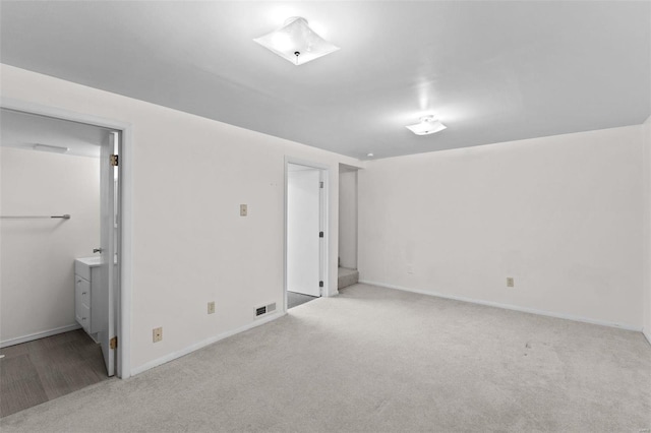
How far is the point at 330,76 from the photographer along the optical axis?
2.13m

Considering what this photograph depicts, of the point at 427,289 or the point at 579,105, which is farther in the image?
the point at 427,289

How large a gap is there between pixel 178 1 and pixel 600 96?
3080 millimetres

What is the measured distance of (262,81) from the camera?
2.22 meters

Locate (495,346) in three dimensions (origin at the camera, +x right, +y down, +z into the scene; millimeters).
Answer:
(1664, 1267, 3062)

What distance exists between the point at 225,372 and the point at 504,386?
2.17m

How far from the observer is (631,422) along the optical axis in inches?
77.2

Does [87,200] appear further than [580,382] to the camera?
Yes

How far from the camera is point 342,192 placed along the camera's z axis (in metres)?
6.06

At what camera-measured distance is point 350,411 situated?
6.81ft

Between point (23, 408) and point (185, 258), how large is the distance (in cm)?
141

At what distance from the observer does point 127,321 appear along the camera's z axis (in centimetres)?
251

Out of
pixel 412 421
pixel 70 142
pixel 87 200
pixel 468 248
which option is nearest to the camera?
pixel 412 421

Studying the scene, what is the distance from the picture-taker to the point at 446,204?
4.73 meters

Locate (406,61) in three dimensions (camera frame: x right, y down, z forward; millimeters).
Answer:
(499, -957, 1934)

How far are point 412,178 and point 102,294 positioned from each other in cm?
429

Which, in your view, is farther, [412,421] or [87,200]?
[87,200]

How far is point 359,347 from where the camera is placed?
120 inches

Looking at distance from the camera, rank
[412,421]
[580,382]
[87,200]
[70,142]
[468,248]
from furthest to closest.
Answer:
[468,248] > [87,200] > [70,142] > [580,382] > [412,421]

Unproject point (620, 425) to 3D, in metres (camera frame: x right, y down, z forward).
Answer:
(1.82, 1.29, 1.94)

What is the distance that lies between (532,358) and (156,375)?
323 cm

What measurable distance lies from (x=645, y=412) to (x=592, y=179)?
8.37 feet

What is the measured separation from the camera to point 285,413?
206cm
